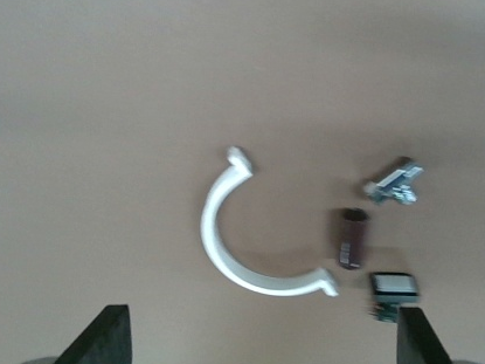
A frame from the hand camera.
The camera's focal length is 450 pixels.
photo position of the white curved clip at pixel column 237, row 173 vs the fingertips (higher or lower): higher
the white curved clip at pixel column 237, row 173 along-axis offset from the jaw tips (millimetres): 295
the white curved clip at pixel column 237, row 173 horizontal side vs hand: left
